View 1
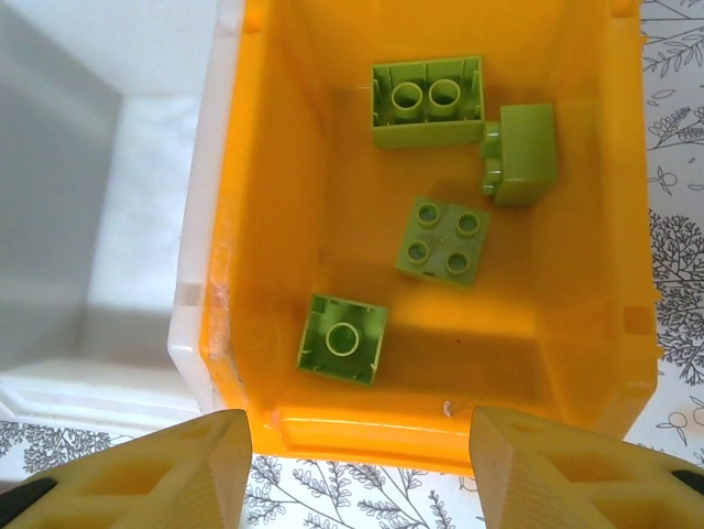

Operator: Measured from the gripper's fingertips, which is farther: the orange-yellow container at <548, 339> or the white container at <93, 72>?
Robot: The white container.
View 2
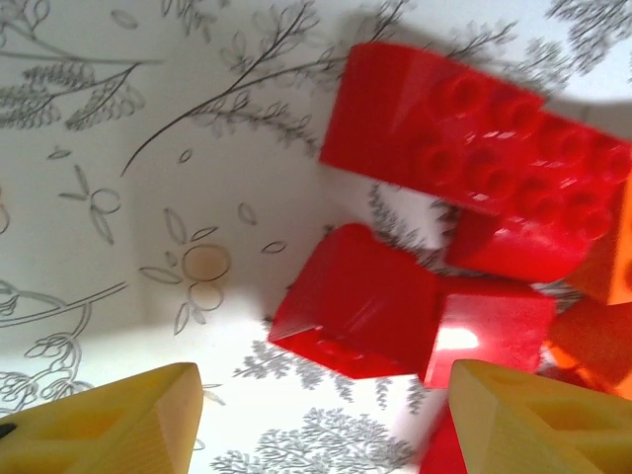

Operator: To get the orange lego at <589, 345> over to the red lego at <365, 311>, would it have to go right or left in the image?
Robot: Left.
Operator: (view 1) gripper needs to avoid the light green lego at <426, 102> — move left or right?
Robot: Left.
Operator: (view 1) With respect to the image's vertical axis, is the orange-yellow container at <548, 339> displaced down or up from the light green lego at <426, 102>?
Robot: Down.
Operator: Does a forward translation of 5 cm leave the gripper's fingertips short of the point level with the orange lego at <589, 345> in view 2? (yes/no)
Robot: No.
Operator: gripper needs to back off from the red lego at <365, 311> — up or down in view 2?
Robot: Down.
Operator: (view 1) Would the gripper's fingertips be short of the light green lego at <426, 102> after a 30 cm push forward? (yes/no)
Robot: No.
